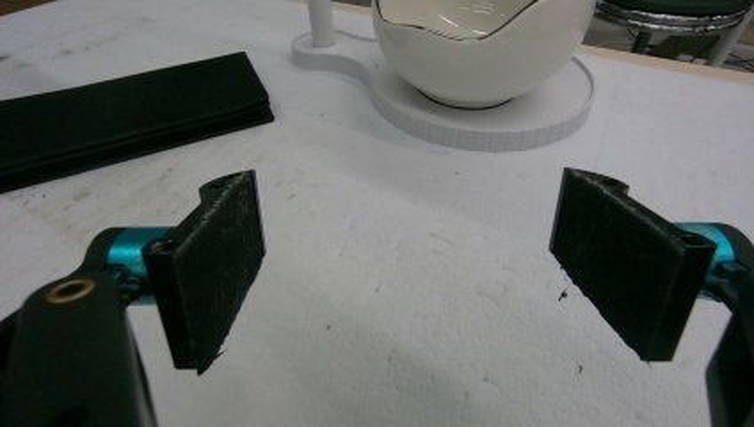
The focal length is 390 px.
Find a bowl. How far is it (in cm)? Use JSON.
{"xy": [481, 45], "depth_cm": 20.3}
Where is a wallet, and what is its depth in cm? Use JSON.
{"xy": [123, 114], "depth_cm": 26.3}
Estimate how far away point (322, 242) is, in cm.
19.8
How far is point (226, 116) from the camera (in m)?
0.265
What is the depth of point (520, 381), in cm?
14.6
